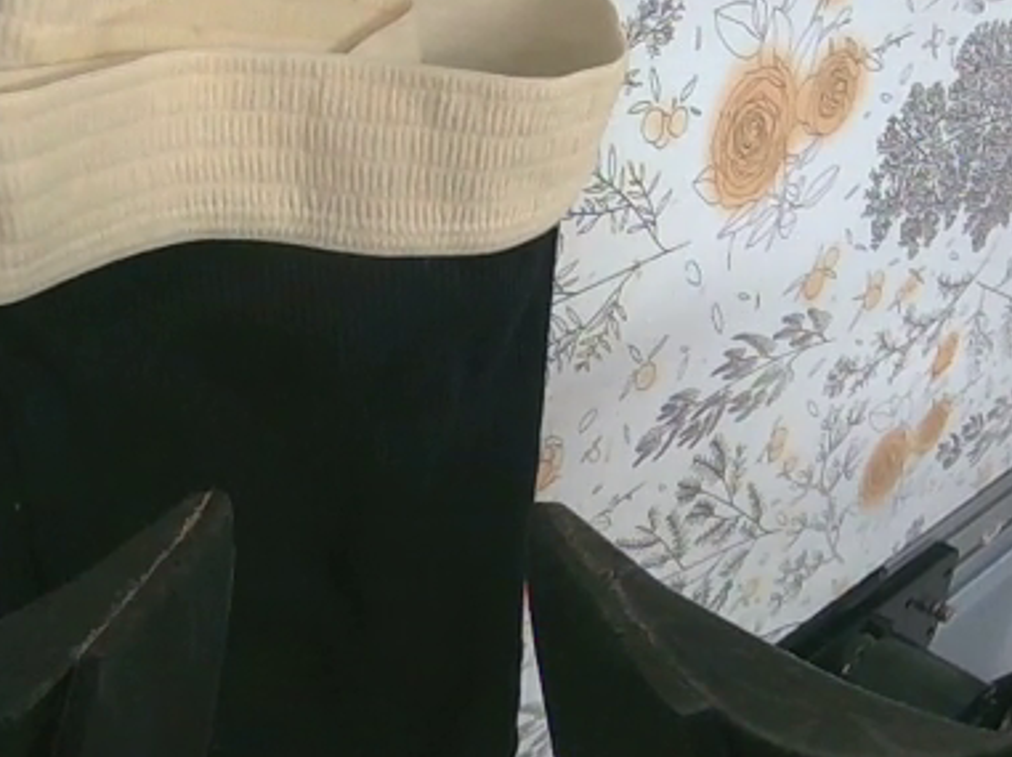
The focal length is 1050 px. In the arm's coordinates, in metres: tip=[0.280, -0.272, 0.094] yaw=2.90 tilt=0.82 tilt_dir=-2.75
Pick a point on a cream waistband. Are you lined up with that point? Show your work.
Cream waistband: at (184, 81)
Spot straight below the gripper: (149, 382)
Gap right in the picture ~ 0.003 m
Gap up in the picture ~ 0.056 m
Picture right, in the arm's axes = (cos(yaw), sin(yaw)) = (cos(2.90), sin(2.90)) = (-0.971, 0.239)
Picture up, in the arm's axes = (-sin(yaw), cos(yaw)) = (-0.239, -0.971)
Move = gap right * picture right + gap up * picture up = 0.003 * (-0.971, 0.239) + 0.056 * (-0.239, -0.971) = (-0.016, -0.054) m
New position = tip + move = (0.280, -0.272) + (-0.016, -0.054) = (0.264, -0.326) m
Distance to move = sqrt((-0.016)**2 + (-0.054)**2) = 0.056 m
Lined up (within 0.02 m)? 0.056 >= 0.02, so no
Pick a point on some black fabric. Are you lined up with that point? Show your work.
Black fabric: at (357, 394)
Spot straight below the gripper: (149, 382)
Gap right in the picture ~ 0.047 m
Gap up in the picture ~ -0.015 m
Picture right, in the arm's axes = (cos(yaw), sin(yaw)) = (cos(2.90), sin(2.90)) = (-0.971, 0.239)
Picture up, in the arm's axes = (-sin(yaw), cos(yaw)) = (-0.239, -0.971)
Move = gap right * picture right + gap up * picture up = 0.047 * (-0.971, 0.239) + (-0.015) * (-0.239, -0.971) = (-0.042, 0.026) m
New position = tip + move = (0.280, -0.272) + (-0.042, 0.026) = (0.238, -0.246) m
Distance to move = sqrt((-0.042)**2 + 0.026**2) = 0.049 m
Lined up (within 0.02 m)? 0.049 >= 0.02, so no
